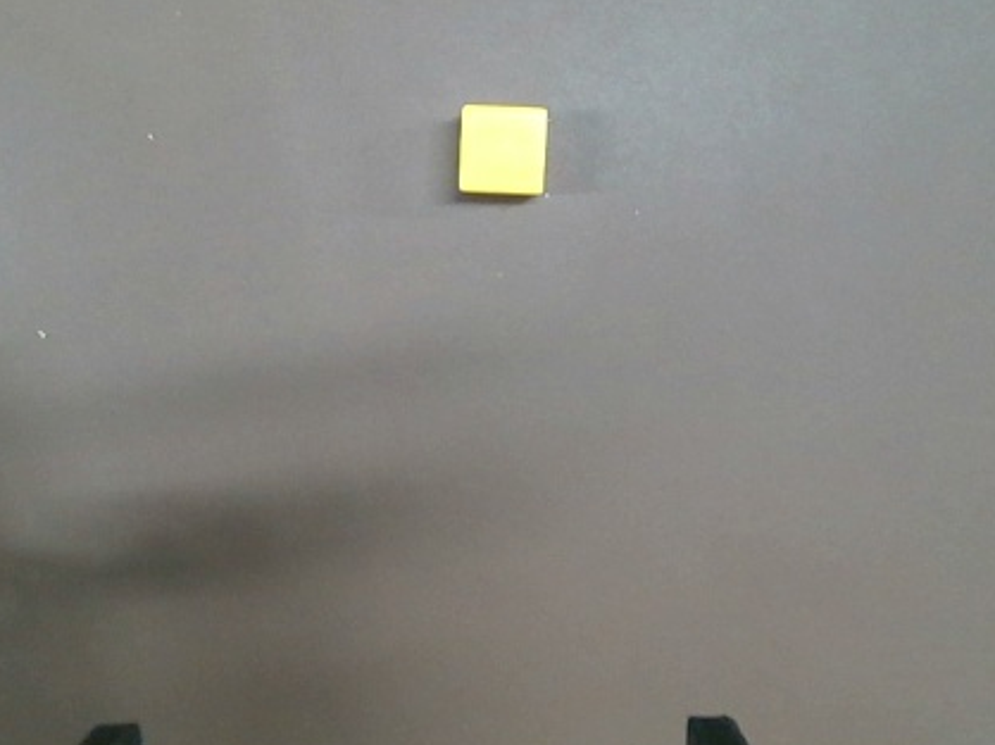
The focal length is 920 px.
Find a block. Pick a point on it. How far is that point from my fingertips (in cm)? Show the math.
Where the fingertips would meet: pixel (416, 734), depth ≈ 16.4 cm
Block: pixel (503, 151), depth ≈ 54.3 cm
Forward = object depth − fingertip depth = 54.3 − 16.4 = 37.9 cm
Right of the fingertips ≈ 2.6 cm
Down from the fingertips ≈ -20.6 cm
Total distance = √(forward² + right² + down²) = √(37.9² + 2.6² + (-20.6)²) = 43.2 cm
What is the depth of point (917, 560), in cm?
63.7
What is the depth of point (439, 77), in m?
0.58
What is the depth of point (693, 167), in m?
0.59
